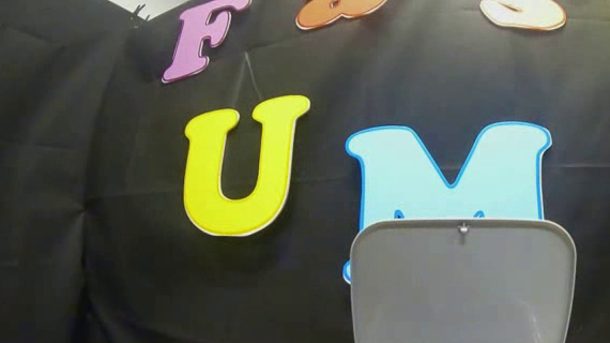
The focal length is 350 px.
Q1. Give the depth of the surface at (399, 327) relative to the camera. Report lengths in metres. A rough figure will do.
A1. 0.26 metres

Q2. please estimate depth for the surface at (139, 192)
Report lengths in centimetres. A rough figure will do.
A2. 77 centimetres

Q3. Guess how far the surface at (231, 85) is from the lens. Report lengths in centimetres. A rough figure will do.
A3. 74 centimetres

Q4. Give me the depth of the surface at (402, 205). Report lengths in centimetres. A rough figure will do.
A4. 50 centimetres

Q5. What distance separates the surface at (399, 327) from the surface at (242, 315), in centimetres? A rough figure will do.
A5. 44 centimetres

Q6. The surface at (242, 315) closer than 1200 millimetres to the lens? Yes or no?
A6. Yes

